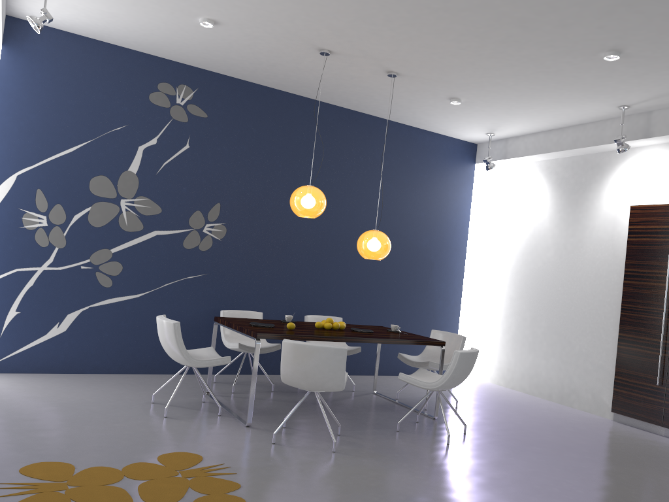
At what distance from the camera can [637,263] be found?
21.6 feet

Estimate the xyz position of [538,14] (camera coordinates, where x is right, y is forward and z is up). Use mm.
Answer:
(1573, 4463, 1819)

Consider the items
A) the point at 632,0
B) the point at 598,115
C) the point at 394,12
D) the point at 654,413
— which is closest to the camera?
the point at 632,0

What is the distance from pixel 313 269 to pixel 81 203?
2.84 meters

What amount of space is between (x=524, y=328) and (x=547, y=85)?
3.45 meters

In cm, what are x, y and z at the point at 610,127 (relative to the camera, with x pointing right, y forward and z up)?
(325, 682, 146)

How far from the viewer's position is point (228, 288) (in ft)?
22.5

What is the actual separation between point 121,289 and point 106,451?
8.75ft

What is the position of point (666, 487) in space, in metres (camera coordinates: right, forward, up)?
(2.53, 4.42, -1.81)

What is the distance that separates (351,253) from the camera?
25.2 feet

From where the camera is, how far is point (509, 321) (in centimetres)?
821

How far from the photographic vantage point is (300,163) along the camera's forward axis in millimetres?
7289

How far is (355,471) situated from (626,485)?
6.88 feet

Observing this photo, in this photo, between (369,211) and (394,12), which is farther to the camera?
(369,211)

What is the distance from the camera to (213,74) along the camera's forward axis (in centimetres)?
671

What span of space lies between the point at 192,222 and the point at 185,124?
1.11m

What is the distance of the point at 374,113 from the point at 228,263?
2793mm

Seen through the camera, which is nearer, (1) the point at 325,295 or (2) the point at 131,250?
(2) the point at 131,250

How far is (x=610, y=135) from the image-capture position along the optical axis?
6.81m

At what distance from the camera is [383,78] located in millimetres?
6283

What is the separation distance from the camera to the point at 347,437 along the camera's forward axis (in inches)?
190

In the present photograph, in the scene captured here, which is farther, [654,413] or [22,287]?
[654,413]

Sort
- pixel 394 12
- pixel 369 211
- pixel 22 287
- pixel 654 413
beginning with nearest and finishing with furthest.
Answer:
pixel 394 12, pixel 22 287, pixel 654 413, pixel 369 211
